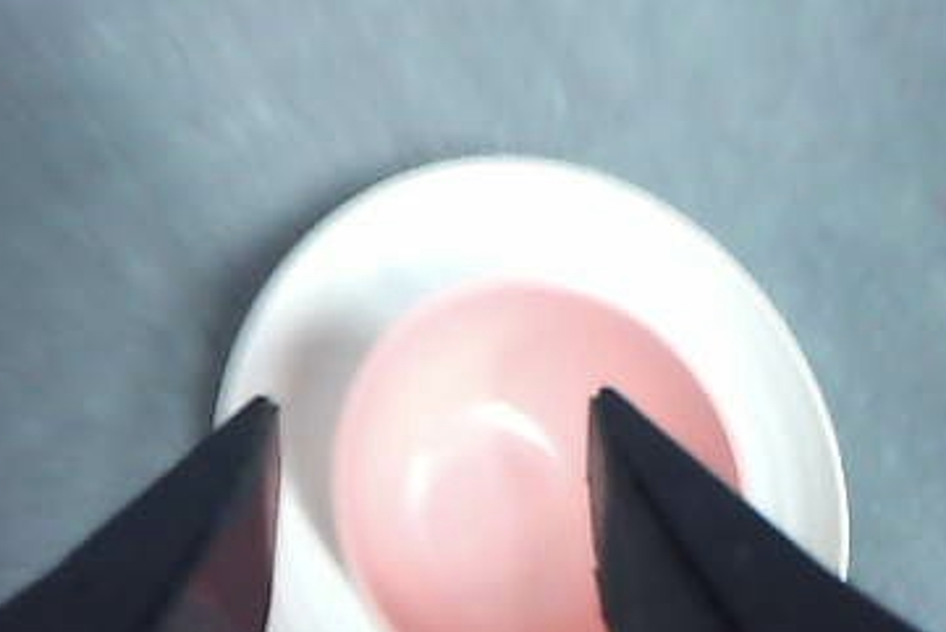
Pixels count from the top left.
Where is the bowl at (499, 538) left-right relative to the gripper fingers, and how far?
=> 1.8 centimeters to the right to line up with the bowl at (499, 538).
Up or down, and how much, to bring the fingers in line with the bowl at (499, 538) in the wrist camera picture?
=> Offset is 17.7 centimeters down.
how far in front of the tool tip is the bowl at (499, 538), along the approach
=> Around 20.2 centimeters forward.
